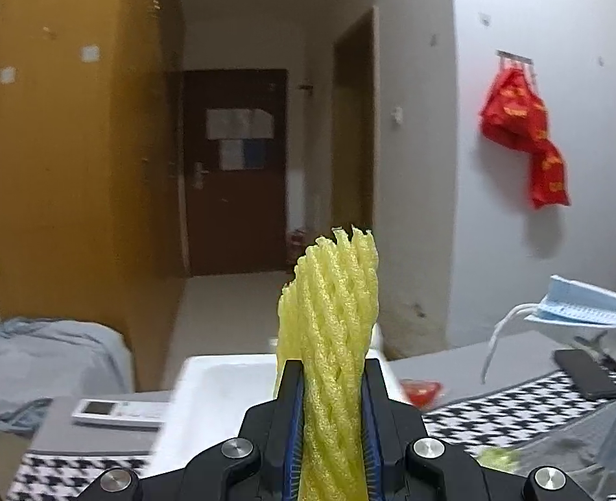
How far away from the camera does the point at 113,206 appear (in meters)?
1.312

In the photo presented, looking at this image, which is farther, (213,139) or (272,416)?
(213,139)

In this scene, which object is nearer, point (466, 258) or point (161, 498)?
point (161, 498)

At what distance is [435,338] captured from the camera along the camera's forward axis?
166.7cm

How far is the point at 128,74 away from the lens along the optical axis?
1424 millimetres

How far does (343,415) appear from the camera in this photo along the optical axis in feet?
0.323

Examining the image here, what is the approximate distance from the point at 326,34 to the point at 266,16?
898 mm

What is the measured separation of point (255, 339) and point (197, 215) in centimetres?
176.3

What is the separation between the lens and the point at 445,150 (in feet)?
4.937

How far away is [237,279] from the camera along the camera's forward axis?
12.614ft

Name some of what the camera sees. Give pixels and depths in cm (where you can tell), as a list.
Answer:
- white remote [120,411]: 48.9 cm
- mask [607,317]: 16.3 cm
- yellow foam net sleeve [331,336]

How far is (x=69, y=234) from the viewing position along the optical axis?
126.7cm

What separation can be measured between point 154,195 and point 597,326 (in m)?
2.313

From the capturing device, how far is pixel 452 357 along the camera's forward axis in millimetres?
663

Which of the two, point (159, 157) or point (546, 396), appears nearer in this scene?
point (546, 396)

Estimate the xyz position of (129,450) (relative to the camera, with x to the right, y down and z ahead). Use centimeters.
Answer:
(-23.2, 25.0, 42.8)

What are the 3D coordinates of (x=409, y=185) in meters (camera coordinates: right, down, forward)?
(0.480, -0.310, 1.845)

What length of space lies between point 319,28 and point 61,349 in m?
3.197
